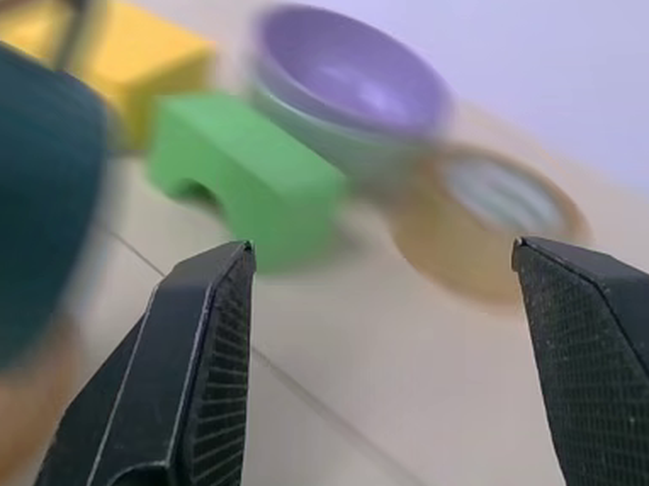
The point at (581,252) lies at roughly 9 centimetres from the camera.
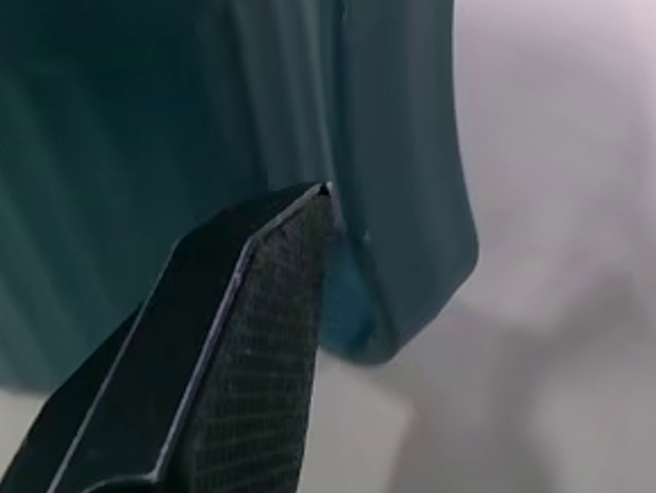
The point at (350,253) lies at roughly 11 centimetres from the camera.
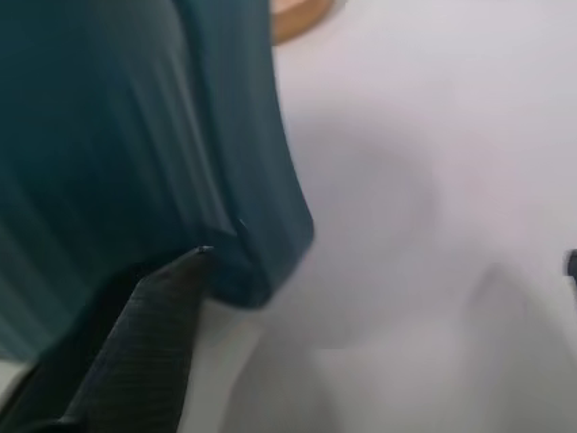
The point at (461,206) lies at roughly 15 centimetres from the camera.
